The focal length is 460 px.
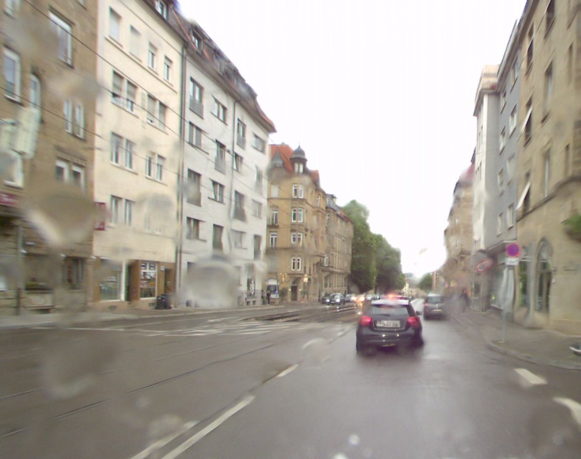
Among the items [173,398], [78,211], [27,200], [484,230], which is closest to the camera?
[173,398]

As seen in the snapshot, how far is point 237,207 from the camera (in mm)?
47460

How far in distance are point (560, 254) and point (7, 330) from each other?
20477mm

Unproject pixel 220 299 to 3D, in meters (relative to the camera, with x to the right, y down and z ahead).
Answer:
(-5.89, 6.37, 43.69)

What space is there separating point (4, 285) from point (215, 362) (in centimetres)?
1605

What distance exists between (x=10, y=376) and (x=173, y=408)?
418 centimetres

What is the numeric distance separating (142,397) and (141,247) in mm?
26565

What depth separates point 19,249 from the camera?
24132mm

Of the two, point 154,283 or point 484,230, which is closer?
point 484,230

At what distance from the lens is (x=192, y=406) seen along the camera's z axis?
6.46 metres

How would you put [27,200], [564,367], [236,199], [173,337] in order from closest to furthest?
[564,367] < [173,337] < [27,200] < [236,199]

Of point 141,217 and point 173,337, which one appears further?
point 141,217

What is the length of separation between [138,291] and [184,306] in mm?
5372

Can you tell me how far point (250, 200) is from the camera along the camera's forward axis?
49.8 meters

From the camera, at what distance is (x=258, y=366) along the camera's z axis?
9826mm

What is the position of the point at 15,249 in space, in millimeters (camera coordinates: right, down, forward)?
(-11711, 1104, 24007)

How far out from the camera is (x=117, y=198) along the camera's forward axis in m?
30.8

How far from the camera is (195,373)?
9.19 m

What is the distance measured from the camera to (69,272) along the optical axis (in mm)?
28091

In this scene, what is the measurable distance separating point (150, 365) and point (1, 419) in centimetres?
411

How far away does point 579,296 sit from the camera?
14179 millimetres

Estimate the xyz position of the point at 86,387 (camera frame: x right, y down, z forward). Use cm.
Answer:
(-315, 254, 812)
